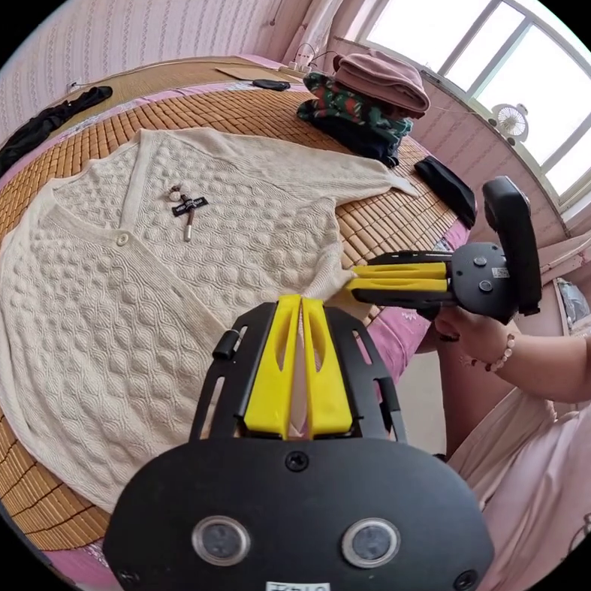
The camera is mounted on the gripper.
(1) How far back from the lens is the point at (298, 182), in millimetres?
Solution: 363 mm
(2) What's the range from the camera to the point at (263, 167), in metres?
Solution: 0.364 m
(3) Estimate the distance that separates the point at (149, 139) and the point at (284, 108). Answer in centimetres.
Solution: 44.8 cm
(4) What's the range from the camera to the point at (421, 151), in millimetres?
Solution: 746 mm
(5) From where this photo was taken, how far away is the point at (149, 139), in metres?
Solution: 0.322 m
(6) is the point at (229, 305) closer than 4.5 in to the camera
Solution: No
